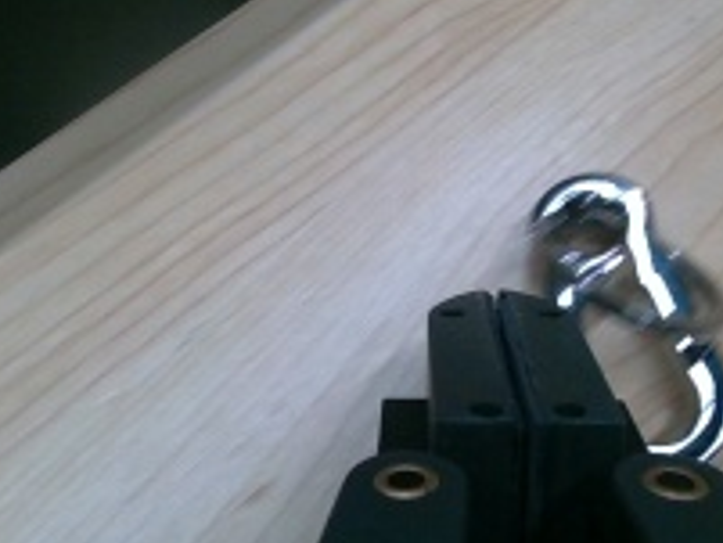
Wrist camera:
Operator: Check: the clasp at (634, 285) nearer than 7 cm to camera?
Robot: No
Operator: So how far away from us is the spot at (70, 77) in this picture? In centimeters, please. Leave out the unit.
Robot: 14.2
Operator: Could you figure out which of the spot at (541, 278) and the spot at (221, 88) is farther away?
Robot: spot at (221, 88)
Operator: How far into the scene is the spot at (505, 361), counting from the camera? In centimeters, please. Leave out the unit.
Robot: 8.4
